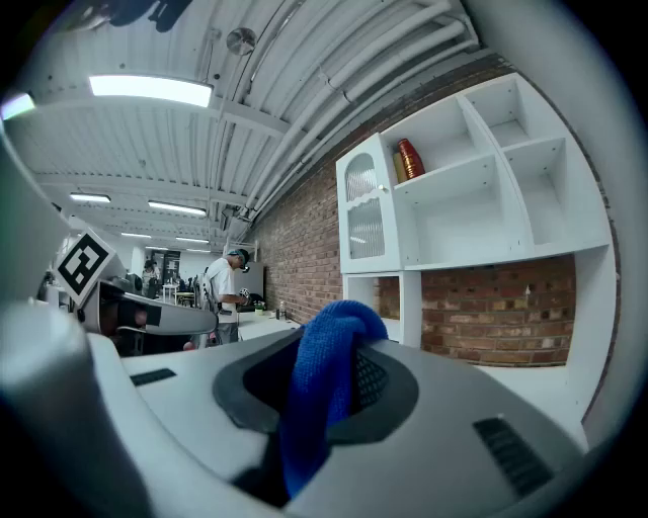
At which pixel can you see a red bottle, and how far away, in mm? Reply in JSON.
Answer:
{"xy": [409, 159], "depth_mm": 551}

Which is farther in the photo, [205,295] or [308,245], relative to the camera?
[308,245]

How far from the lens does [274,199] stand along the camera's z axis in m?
2.530

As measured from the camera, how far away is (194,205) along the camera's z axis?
2896mm

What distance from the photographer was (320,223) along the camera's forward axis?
1.431 m

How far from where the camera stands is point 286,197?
217.9cm

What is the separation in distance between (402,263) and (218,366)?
56.3 centimetres

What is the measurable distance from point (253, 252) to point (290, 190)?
1.846 m

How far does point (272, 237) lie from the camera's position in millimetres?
2450

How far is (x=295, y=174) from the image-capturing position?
6.371ft

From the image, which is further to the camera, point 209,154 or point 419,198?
point 209,154

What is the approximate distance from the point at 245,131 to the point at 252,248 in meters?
2.395

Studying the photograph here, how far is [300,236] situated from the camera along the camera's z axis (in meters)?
1.718

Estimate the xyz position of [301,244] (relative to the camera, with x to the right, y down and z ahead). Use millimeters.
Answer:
(-233, -142, 1693)

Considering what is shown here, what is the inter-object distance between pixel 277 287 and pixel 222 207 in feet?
8.852

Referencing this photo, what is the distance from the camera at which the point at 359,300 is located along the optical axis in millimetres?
751

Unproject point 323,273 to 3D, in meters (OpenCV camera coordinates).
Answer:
(0.013, 0.147, 1.337)
